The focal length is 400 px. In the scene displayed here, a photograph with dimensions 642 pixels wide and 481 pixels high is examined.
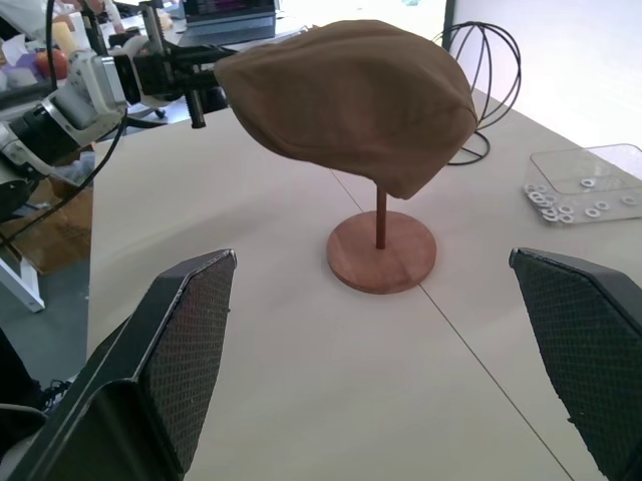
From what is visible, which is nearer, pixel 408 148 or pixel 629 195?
pixel 408 148

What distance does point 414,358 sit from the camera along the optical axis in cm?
41.8

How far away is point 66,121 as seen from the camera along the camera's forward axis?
400mm

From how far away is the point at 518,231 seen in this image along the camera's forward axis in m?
0.54

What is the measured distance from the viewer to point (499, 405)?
372mm

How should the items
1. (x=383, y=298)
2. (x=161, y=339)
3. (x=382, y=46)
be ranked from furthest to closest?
(x=383, y=298), (x=382, y=46), (x=161, y=339)

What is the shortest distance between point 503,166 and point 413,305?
340 millimetres

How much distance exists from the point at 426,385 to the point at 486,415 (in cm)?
5.8

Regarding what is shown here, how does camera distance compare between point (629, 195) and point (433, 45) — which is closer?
point (433, 45)

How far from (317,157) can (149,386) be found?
1.033 ft

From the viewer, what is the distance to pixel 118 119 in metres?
0.41

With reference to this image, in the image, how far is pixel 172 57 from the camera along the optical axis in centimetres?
38.0

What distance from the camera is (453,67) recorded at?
34.4 centimetres

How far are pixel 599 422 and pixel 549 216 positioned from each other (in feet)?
1.81

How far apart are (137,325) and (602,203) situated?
0.65 metres

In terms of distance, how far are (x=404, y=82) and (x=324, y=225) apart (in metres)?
0.29

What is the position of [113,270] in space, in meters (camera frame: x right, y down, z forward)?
(-0.286, 0.042, 0.555)

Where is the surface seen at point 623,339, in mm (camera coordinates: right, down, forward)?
(51, 17, 65)

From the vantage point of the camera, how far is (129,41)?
391mm

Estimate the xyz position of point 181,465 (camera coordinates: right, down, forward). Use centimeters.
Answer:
(-2.3, 3.9, 6.7)

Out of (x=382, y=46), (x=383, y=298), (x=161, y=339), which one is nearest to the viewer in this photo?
(x=161, y=339)

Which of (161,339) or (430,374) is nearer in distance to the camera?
(161,339)

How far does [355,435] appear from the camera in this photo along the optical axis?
0.36m
